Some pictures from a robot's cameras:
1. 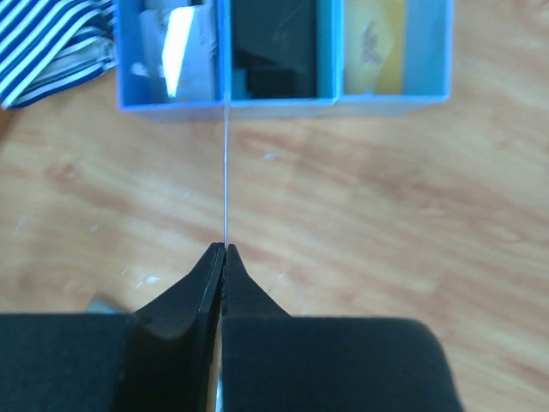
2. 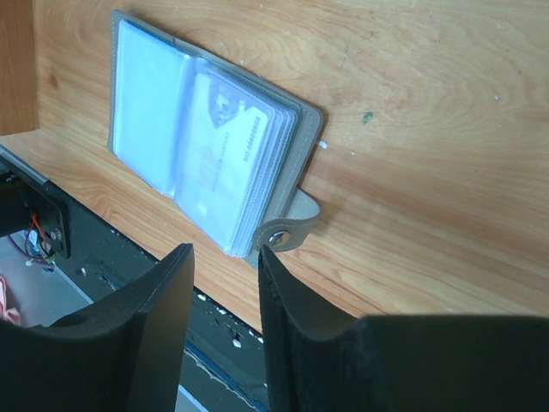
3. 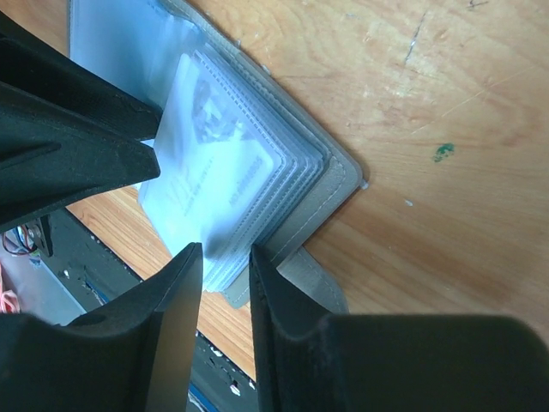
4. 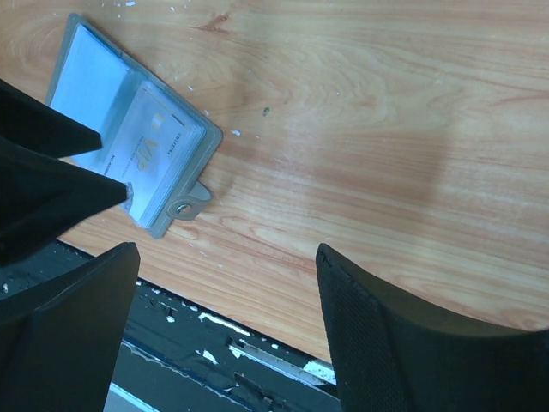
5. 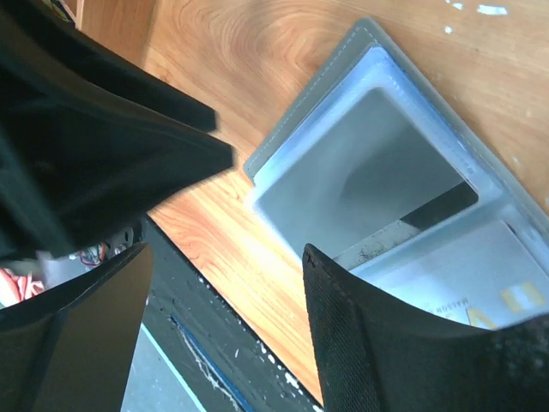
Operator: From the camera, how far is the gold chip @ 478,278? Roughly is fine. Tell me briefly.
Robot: Approximately 5 inches.
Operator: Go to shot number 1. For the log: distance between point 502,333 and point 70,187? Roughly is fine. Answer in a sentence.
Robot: I'd say 16 inches.
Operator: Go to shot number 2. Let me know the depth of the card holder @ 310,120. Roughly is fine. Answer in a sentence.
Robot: It's 7 inches away.
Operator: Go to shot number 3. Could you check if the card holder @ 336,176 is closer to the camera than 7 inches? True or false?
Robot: true
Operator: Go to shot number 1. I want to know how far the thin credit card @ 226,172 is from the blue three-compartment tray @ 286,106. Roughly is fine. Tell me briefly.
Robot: Roughly 3 inches.
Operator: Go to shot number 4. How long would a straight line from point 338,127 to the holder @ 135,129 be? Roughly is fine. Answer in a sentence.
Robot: My estimate is 6 inches.
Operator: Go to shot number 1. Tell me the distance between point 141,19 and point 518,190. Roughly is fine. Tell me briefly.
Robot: Looks like 14 inches.
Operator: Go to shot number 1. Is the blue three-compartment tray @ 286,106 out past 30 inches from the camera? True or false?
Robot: false
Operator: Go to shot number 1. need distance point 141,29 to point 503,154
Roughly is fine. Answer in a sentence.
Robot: That's roughly 13 inches.
